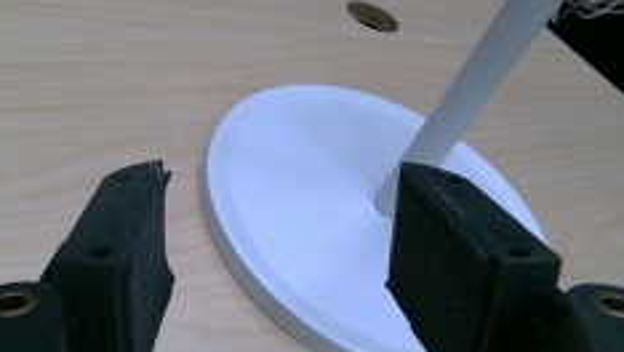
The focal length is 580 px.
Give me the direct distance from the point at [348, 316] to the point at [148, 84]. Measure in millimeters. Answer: 184 millimeters
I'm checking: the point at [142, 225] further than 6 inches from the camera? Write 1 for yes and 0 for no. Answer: 0
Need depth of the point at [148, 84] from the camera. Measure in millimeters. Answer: 343 millimeters
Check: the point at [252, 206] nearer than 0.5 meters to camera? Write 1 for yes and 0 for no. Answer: 1
